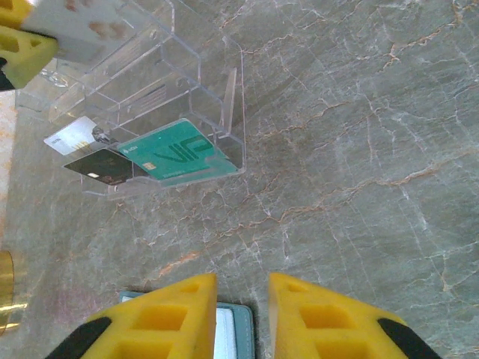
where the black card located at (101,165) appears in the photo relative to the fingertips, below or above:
Above
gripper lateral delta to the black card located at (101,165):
Left by 5.2 inches
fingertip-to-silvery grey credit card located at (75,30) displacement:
Left by 4.3 inches; up by 3.0 inches; forward by 5.7 inches
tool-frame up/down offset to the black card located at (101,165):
Down by 1.5 inches
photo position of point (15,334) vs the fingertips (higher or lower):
Lower
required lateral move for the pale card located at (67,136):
Left
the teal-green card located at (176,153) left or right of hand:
Left
